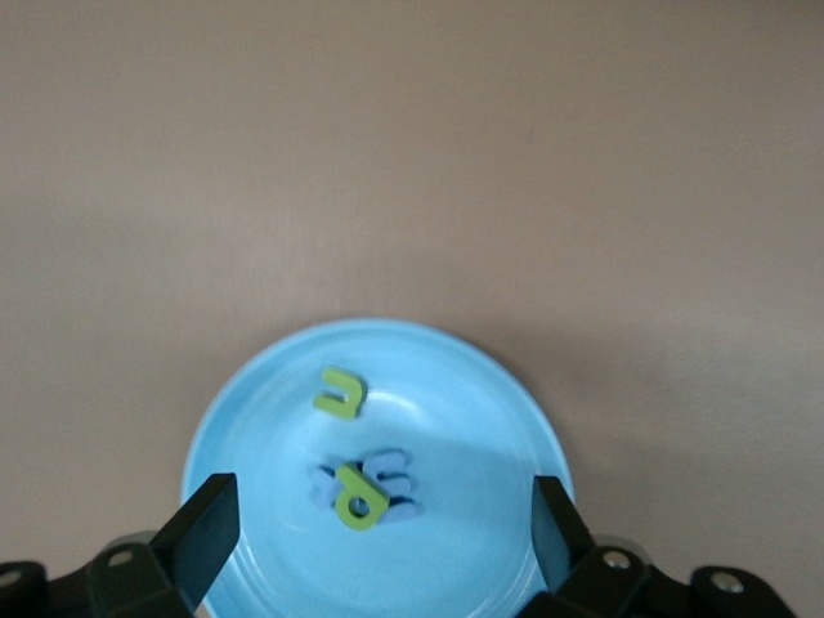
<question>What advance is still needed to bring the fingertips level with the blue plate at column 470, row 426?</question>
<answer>About 9.6 cm.</answer>
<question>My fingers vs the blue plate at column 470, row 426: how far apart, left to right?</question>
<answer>Right by 3.9 cm.</answer>
